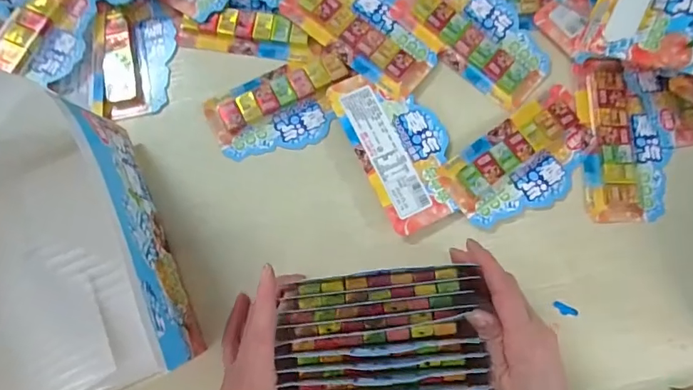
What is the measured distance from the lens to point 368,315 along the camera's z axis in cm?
34.2

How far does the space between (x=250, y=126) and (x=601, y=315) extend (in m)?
0.332

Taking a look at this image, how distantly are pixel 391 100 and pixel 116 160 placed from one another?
22.8 cm

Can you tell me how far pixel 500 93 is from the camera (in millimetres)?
418

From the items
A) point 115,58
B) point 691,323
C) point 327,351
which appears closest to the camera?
point 327,351

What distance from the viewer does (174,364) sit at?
1.001 ft

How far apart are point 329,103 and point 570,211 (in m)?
0.227

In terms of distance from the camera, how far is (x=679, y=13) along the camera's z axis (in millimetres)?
369

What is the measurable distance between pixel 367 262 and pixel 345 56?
7.30 inches

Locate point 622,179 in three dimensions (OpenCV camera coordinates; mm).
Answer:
(232, -13, 392)

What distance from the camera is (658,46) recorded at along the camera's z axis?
367mm

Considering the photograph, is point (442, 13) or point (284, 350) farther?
point (442, 13)

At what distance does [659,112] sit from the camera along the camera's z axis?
1.355 feet

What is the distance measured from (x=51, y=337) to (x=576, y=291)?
1.422 ft

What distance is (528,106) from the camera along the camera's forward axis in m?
0.414

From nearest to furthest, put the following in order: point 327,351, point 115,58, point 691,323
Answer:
point 327,351 → point 691,323 → point 115,58

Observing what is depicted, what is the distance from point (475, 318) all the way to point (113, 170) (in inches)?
10.71

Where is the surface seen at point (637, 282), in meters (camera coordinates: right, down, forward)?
(0.238, 0.071, 0.382)

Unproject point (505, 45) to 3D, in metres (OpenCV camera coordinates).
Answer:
(0.145, -0.136, 0.424)

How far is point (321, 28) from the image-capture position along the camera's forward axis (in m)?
0.425

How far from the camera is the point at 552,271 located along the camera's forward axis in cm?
38.8

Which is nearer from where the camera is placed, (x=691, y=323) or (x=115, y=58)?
(x=691, y=323)

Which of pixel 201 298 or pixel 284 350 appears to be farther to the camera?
pixel 201 298
